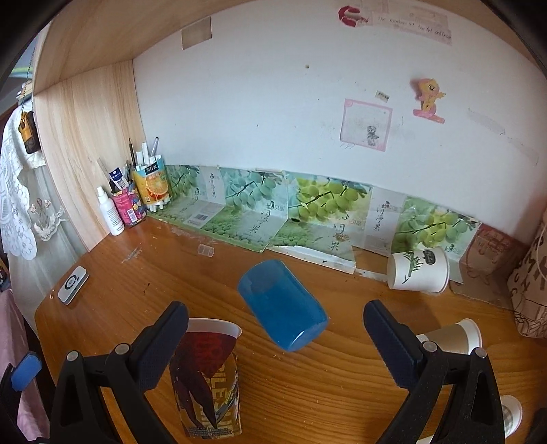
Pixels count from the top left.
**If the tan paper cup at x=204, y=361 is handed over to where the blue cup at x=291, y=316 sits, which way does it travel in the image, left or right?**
Right.

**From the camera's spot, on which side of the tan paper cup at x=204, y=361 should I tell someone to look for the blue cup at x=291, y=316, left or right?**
Right.

